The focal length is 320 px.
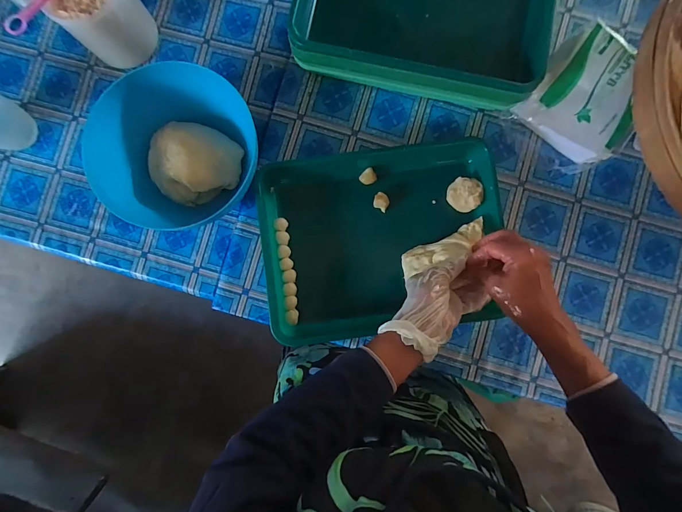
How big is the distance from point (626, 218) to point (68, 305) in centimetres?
167.6

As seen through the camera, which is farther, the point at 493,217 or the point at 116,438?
the point at 116,438

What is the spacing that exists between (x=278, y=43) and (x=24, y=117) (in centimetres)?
45.0

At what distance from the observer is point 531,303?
0.34 metres

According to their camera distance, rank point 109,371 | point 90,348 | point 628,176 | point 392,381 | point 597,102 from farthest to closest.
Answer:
point 90,348
point 109,371
point 628,176
point 597,102
point 392,381

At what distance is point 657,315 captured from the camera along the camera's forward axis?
505mm

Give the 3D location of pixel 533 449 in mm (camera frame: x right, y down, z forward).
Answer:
(700, 704, 1165)

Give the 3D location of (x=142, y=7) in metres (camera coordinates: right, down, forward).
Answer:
(-0.331, -0.414, 0.533)

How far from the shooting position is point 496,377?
1.652 ft

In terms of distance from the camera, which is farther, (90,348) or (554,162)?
(90,348)

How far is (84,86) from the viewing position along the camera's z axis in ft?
1.86

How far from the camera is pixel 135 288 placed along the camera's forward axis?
1.21 m

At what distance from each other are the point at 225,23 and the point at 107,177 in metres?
0.34

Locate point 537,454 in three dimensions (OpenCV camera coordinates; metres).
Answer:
(0.711, 0.717, 1.159)

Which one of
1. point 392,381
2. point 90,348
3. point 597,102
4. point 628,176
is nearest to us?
point 392,381

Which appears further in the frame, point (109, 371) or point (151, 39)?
point (109, 371)

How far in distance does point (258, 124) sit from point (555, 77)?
47.3 cm

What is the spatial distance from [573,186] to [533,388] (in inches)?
12.97

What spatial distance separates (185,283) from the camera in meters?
0.55

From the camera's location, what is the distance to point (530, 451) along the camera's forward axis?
3.862 ft

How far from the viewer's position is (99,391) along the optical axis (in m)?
1.13

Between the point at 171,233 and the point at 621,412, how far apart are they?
2.083ft

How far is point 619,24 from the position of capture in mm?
532
